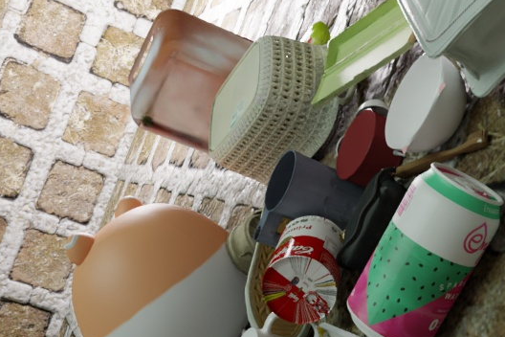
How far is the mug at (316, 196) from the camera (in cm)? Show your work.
Edge pixels: (309, 157), (272, 247)
True span ≈ 12.2 cm
Span in pixels = √((309 − 272)² + (247 − 157)²) = 97 px
Focal length ≈ 880 px
Depth = focal length × true span ÷ span in pixels = 880 × 12.2 ÷ 97 = 110.7 cm
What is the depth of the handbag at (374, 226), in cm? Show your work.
Edge pixels: (394, 169), (342, 268)
True span ≈ 12.8 cm
Span in pixels = √((394 − 342)² + (268 − 169)²) = 112 px
Depth = focal length × true span ÷ span in pixels = 880 × 12.8 ÷ 112 = 100.6 cm
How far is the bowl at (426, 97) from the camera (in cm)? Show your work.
Edge pixels: (426, 53), (426, 152)
True span ≈ 10.8 cm
Span in pixels = 152 − 53 = 99 px
Depth = focal length × true span ÷ span in pixels = 880 × 10.8 ÷ 99 = 96.0 cm
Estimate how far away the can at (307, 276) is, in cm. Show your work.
Edge pixels: (303, 215), (303, 324)
True span ≈ 12.8 cm
Span in pixels = 324 − 215 = 109 px
Depth = focal length × true span ÷ span in pixels = 880 × 12.8 ÷ 109 = 103.3 cm
